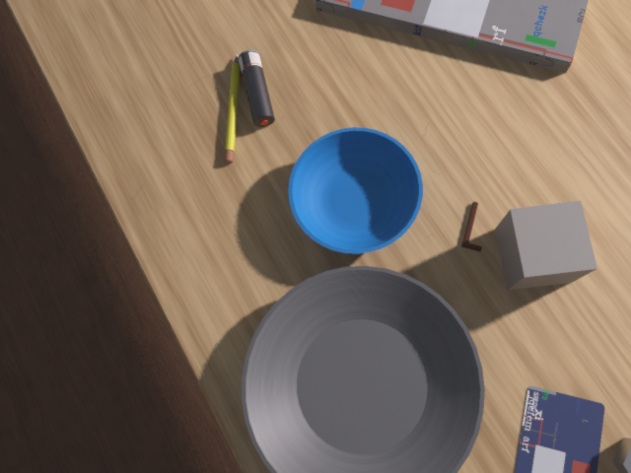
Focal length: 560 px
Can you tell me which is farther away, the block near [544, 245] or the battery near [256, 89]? From the camera's viewpoint, the farther of the block near [544, 245] and the battery near [256, 89] is the battery.
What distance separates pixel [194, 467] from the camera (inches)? From the lens, pixel [194, 467] is about 46.1 inches away.
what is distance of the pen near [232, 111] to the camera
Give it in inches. Measured from the camera, the pen near [232, 111] is 18.7 inches away.
